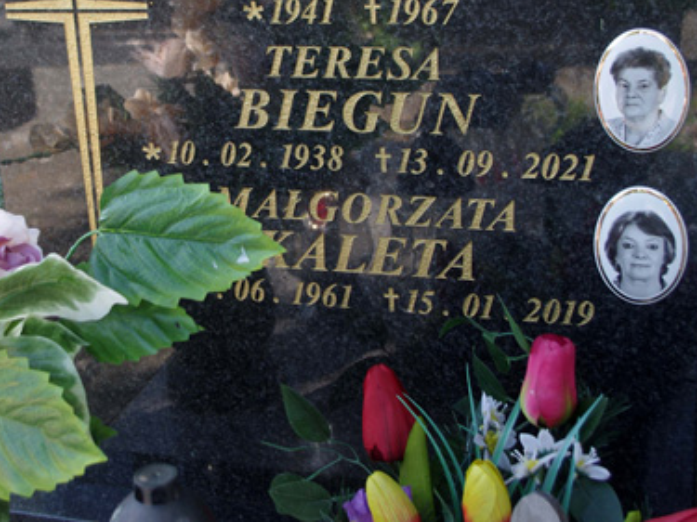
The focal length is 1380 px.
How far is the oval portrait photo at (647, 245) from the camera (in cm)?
136.3
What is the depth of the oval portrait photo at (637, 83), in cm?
132.1
